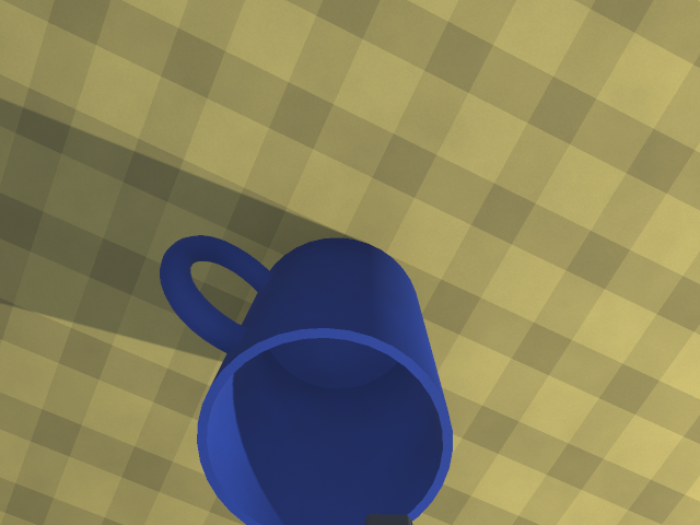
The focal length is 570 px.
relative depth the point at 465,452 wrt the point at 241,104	5 cm
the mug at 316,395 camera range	27 cm
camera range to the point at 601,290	26 cm
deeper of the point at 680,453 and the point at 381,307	the point at 680,453
